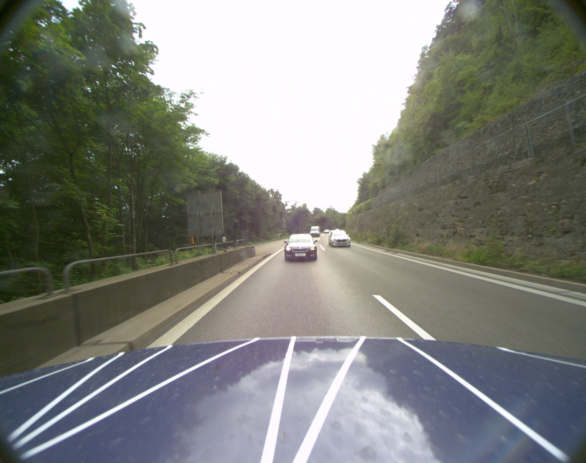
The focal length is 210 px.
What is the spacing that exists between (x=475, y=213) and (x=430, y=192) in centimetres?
419

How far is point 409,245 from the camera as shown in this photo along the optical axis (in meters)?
13.7

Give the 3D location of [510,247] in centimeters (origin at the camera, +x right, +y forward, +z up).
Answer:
(757, 719, -48)

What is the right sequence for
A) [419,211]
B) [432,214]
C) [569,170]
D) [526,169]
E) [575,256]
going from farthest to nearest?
[419,211]
[432,214]
[526,169]
[569,170]
[575,256]

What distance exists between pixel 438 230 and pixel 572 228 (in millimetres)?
5535

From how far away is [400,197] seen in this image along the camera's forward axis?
60.8 ft

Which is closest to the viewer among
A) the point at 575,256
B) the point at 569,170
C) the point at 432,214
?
the point at 575,256

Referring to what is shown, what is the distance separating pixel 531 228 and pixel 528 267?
52.2 inches

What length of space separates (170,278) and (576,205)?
10.9 metres

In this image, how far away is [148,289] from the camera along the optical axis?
408 centimetres

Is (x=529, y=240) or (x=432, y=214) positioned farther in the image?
(x=432, y=214)

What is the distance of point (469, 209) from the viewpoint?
371 inches

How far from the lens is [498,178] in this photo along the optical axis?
328 inches

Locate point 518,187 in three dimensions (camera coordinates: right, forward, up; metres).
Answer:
(8.08, 7.41, 1.68)

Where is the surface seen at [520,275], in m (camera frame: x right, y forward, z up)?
(6.91, 6.27, -1.26)

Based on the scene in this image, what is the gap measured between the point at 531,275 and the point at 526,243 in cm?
135

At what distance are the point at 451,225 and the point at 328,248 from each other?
1028 cm

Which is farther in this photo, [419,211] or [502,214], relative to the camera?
[419,211]

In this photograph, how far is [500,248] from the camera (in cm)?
746

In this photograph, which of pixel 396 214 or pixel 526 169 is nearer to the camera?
pixel 526 169

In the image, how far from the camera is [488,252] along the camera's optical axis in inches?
297

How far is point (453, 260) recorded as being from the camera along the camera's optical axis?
877cm

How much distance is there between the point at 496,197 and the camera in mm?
8291
